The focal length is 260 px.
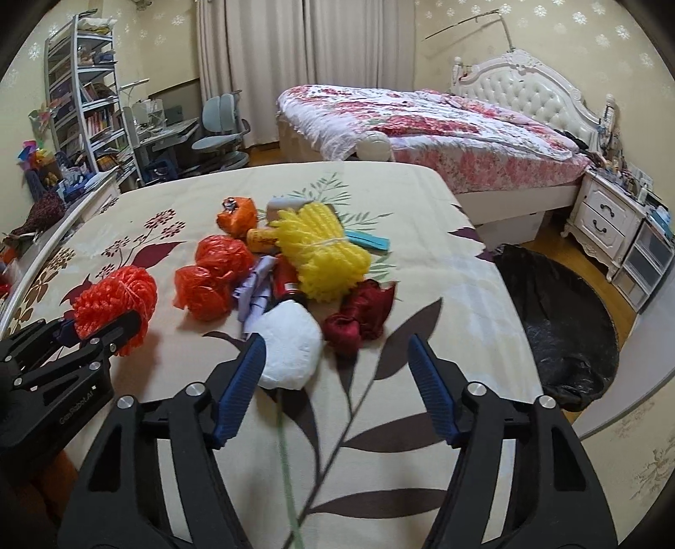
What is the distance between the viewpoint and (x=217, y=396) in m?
0.072

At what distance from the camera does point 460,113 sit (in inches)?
43.32

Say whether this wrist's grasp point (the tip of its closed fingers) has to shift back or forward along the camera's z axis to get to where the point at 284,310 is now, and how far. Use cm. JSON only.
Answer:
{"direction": "forward", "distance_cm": 2.7}

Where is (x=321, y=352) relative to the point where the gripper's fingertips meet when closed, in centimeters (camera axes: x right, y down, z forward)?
(-1.2, 1.8, 4.4)

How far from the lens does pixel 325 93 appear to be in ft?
5.467

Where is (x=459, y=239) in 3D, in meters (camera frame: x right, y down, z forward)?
(0.137, -0.038, 0.271)

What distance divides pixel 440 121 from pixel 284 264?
89.8 centimetres

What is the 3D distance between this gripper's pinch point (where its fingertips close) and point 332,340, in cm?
3.7

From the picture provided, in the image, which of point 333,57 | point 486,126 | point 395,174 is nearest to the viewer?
point 395,174

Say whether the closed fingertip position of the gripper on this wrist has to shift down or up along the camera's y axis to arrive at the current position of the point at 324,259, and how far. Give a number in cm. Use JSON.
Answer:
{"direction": "up", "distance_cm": 4.5}

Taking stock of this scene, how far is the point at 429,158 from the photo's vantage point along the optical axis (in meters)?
0.707

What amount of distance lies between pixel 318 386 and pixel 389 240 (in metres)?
0.168

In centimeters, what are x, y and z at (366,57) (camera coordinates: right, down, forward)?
(33.1, -247.6, 222.6)

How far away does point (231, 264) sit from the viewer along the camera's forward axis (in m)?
0.197

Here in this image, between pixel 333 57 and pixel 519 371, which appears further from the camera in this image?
pixel 333 57

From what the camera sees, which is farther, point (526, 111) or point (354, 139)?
point (526, 111)

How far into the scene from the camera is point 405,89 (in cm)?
260.9

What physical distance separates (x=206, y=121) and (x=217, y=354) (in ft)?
8.778

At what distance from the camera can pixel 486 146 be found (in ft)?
2.458

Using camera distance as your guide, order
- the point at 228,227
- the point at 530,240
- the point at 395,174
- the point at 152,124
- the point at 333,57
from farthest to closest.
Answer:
the point at 333,57 > the point at 152,124 > the point at 530,240 > the point at 395,174 > the point at 228,227

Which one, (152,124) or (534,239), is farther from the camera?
(152,124)

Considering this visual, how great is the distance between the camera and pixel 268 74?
2.094m

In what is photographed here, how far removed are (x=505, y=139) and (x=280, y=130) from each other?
1.807 meters

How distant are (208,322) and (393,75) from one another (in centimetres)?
342.5

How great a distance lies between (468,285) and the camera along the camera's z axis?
220 mm

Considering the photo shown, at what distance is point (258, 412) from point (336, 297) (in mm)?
104

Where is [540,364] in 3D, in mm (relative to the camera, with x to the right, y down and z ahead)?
(332, 150, 311)
